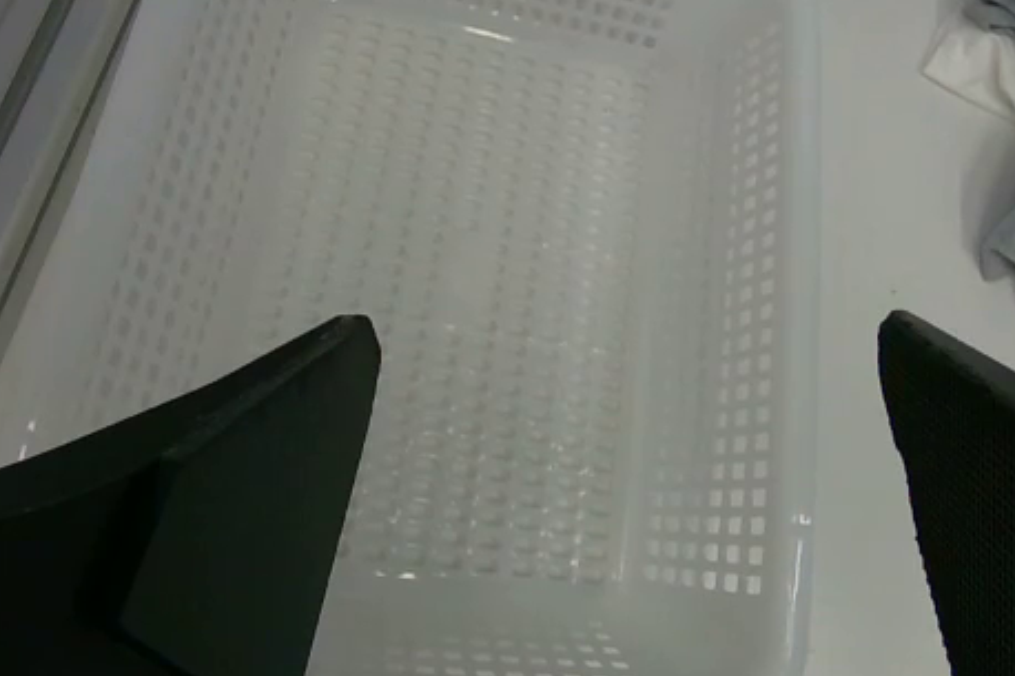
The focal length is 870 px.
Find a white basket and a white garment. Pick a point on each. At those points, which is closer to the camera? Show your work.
White basket: at (466, 83), depth ≈ 44.4 cm
White garment: at (993, 72), depth ≈ 53.2 cm
Compare the depths: 44.4 < 53.2
Closer to the camera: white basket
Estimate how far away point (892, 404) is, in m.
0.14
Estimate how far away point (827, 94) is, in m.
0.51
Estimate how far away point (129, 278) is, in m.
0.30
